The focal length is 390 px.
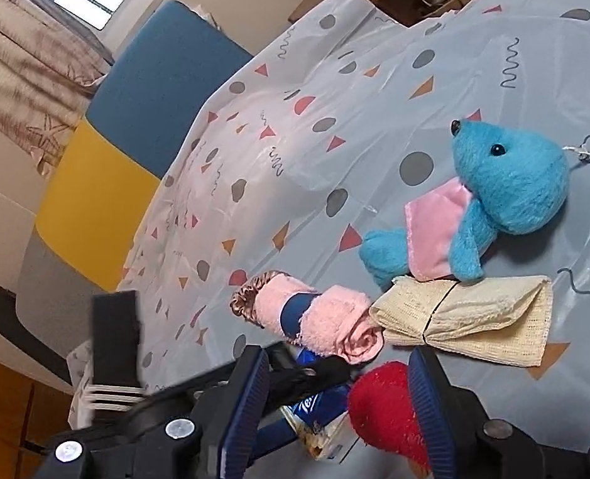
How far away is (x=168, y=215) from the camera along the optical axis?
2.746ft

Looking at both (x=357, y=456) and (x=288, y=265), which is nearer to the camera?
(x=357, y=456)

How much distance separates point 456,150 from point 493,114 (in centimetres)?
10.4

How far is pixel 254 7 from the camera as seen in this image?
107.0 cm

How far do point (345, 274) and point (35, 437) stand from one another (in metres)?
1.644

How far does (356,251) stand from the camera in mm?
323

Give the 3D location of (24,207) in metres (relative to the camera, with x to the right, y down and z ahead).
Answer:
(-0.976, -0.121, 1.135)

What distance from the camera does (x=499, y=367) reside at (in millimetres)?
177

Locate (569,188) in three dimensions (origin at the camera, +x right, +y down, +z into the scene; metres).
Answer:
(0.163, -0.032, 0.187)

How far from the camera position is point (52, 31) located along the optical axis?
816 millimetres

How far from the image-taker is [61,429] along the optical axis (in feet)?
4.370

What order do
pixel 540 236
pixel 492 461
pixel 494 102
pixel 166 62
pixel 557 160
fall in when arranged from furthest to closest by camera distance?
1. pixel 166 62
2. pixel 494 102
3. pixel 540 236
4. pixel 557 160
5. pixel 492 461

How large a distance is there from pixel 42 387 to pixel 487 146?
1.970 meters

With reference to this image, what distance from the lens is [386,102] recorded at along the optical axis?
400 millimetres

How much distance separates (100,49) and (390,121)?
40.45 inches

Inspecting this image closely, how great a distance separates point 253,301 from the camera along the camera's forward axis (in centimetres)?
39.5

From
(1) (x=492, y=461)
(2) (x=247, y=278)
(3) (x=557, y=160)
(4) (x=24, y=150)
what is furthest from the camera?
(4) (x=24, y=150)

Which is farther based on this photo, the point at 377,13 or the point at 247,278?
the point at 377,13

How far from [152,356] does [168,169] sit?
0.496 m

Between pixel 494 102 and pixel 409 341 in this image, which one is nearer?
pixel 409 341

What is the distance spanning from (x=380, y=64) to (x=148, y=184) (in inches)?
27.13

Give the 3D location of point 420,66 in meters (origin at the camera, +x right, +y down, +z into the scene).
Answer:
(0.135, -0.195, 0.383)

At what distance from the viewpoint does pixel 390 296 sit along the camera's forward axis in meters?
0.231
